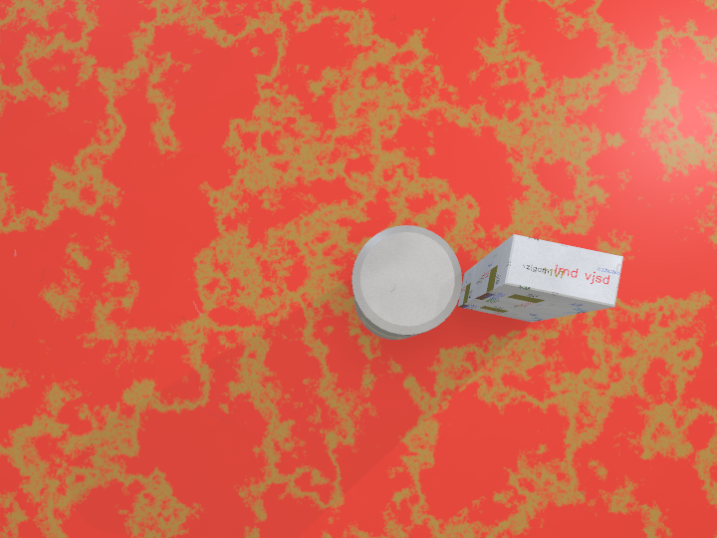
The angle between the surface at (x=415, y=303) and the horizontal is 0°.
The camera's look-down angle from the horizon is 83°.
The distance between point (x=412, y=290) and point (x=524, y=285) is 5.3 cm.
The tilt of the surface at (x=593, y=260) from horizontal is 0°.
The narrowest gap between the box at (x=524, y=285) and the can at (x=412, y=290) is 1.5 cm.
